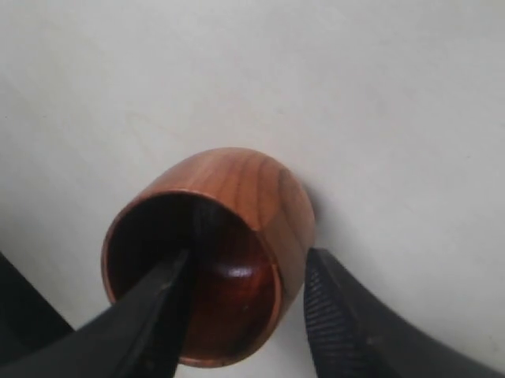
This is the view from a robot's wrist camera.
Distance from the claw tips to the wooden cup at (241, 197) is estimated at 25 mm.
